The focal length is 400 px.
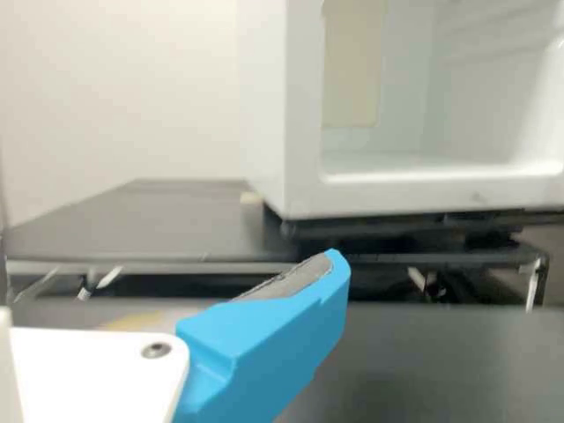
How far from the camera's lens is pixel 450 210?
395 mm

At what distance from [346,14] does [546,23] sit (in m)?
0.262

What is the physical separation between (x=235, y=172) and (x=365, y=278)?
49.8 cm

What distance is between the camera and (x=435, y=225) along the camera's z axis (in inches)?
15.49

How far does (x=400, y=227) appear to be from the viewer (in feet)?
1.280

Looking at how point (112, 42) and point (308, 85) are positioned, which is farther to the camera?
point (112, 42)

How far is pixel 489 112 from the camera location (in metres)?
0.515

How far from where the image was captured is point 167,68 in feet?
2.576

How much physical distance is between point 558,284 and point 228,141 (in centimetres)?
61.0

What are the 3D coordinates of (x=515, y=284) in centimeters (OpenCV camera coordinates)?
(22.7, 7.1, 38.8)

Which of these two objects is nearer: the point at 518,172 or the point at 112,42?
the point at 518,172

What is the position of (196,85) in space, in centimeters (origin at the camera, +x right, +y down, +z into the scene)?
(-17.1, -25.1, 79.5)

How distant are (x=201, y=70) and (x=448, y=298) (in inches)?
24.57

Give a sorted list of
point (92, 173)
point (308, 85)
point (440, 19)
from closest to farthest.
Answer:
1. point (308, 85)
2. point (440, 19)
3. point (92, 173)

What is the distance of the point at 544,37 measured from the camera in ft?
1.420

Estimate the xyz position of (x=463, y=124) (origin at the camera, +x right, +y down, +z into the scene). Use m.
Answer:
(0.255, -0.121, 0.563)

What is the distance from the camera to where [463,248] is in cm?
39.7

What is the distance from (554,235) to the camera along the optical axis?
16.07 inches

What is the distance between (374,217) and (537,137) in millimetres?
218

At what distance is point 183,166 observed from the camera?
831 mm

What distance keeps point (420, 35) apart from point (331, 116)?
0.179m

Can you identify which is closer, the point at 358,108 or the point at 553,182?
the point at 553,182

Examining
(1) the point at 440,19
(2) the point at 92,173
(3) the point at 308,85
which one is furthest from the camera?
(2) the point at 92,173
